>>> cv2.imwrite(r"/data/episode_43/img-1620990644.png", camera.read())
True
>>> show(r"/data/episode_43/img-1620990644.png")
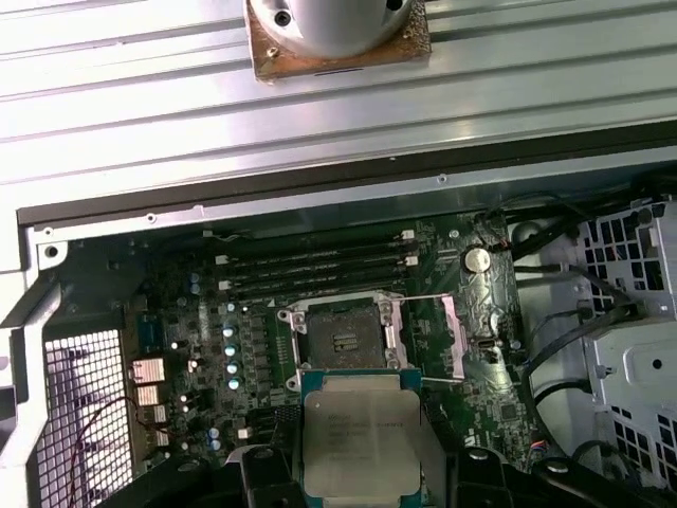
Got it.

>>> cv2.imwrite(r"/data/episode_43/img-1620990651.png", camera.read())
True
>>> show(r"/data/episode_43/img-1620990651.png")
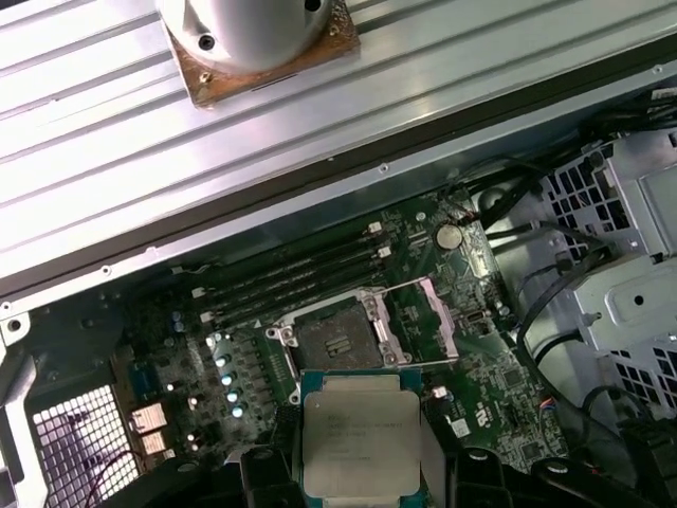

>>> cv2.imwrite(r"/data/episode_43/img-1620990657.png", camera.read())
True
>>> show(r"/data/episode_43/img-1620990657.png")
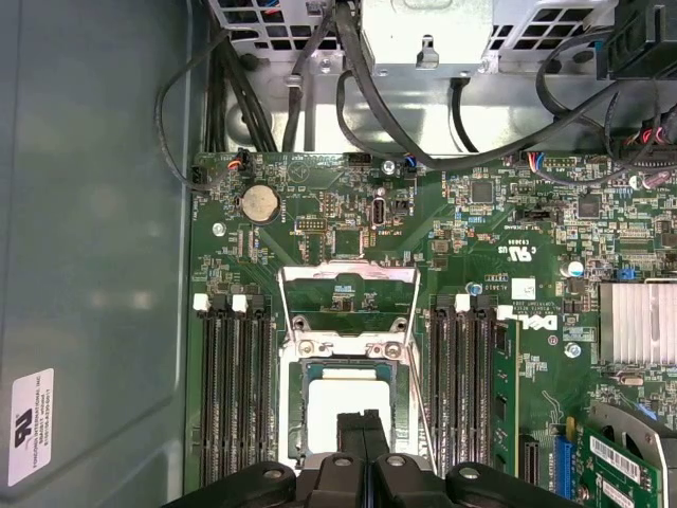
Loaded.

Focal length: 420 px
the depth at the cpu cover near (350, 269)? 22.7 centimetres
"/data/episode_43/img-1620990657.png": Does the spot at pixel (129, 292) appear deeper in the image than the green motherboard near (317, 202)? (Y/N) N
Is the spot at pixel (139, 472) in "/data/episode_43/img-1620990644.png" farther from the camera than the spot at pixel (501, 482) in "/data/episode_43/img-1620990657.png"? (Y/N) Y
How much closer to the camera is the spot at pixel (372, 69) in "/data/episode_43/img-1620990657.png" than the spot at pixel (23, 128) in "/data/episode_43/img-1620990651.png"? 21.3 centimetres
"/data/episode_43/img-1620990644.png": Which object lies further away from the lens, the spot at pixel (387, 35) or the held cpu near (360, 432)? The spot at pixel (387, 35)
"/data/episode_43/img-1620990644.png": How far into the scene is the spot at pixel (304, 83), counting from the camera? 37.4 centimetres
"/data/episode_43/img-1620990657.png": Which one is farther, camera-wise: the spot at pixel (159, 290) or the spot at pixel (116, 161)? The spot at pixel (159, 290)
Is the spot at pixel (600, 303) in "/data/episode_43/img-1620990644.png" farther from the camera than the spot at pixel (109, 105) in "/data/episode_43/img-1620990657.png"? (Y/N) Y
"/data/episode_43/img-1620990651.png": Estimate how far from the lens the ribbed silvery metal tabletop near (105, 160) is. 37.1 centimetres
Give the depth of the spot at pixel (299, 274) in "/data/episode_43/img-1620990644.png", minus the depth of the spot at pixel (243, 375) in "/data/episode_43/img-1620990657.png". 11.2 centimetres
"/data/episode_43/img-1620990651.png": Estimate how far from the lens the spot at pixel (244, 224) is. 19.4 centimetres
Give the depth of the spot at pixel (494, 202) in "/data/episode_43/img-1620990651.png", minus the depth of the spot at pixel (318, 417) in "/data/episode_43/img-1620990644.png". 20.8 centimetres
